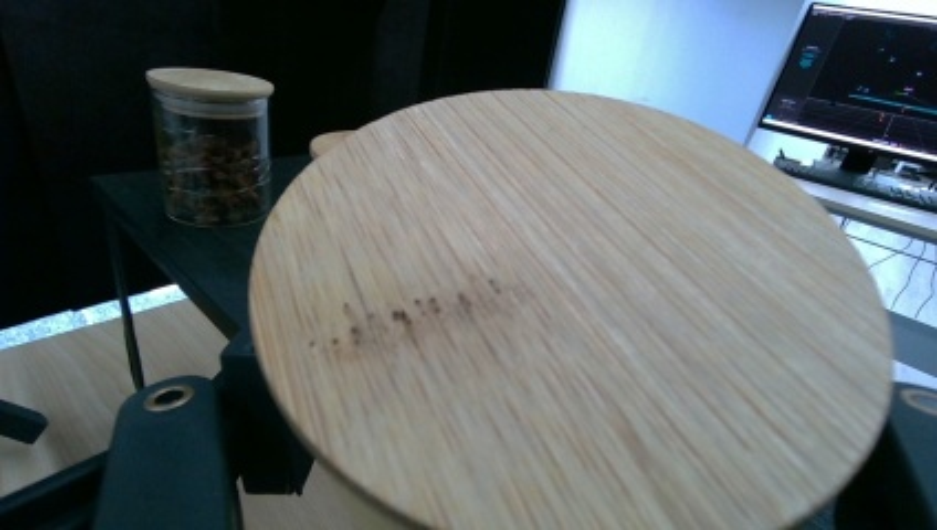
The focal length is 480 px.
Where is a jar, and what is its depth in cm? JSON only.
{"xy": [208, 102], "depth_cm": 26.8}
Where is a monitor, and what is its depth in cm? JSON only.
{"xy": [854, 93], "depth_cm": 138.8}
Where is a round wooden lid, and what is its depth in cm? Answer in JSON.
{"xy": [511, 380], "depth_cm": 5.2}
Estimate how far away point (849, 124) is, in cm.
141.8
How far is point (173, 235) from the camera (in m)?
0.285
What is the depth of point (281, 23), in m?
1.234
